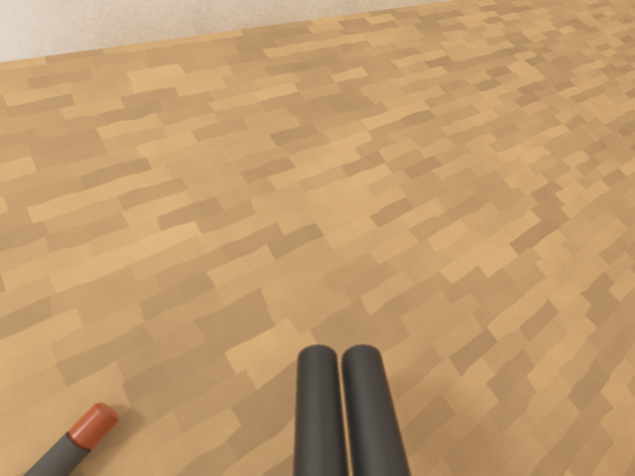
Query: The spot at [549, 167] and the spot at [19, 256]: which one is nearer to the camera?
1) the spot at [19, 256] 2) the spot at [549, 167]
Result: 1
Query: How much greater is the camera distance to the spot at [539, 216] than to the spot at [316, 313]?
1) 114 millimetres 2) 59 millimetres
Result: 2
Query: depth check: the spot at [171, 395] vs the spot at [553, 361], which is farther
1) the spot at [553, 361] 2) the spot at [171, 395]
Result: 1
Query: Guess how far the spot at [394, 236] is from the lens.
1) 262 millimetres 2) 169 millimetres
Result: 2
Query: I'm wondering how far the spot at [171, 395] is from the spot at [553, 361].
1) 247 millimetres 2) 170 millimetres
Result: 2
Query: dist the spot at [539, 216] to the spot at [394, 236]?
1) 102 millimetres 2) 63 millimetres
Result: 1
